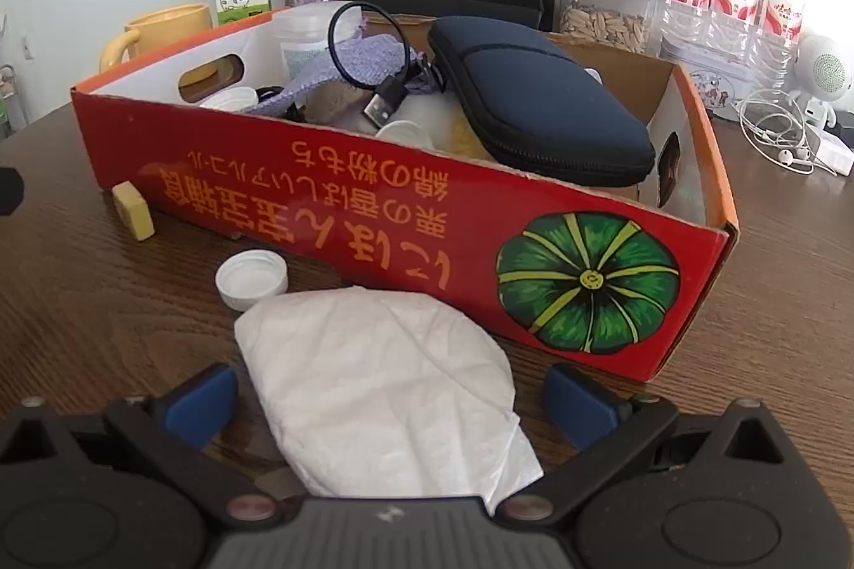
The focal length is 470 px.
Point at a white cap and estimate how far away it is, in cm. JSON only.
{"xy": [253, 279], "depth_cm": 18.8}
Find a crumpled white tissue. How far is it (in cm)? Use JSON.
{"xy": [391, 384], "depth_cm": 14.4}
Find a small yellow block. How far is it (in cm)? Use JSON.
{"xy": [134, 212], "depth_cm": 21.5}
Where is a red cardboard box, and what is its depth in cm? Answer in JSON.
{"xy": [391, 212], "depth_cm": 16.1}
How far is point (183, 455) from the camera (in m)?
0.066
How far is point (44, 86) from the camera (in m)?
1.193
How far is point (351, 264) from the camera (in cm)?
18.9
